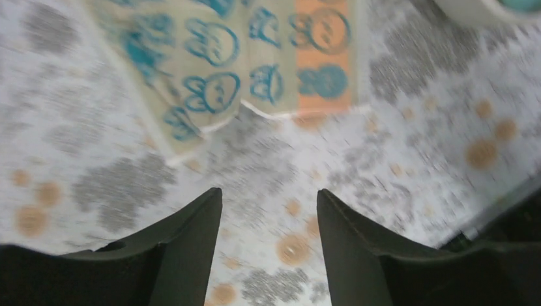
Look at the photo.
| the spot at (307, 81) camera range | 0.336m |
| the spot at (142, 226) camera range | 0.343m |
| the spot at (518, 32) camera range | 0.339m |
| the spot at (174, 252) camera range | 0.079m |
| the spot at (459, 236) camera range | 0.354m |
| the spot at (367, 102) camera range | 0.341m |
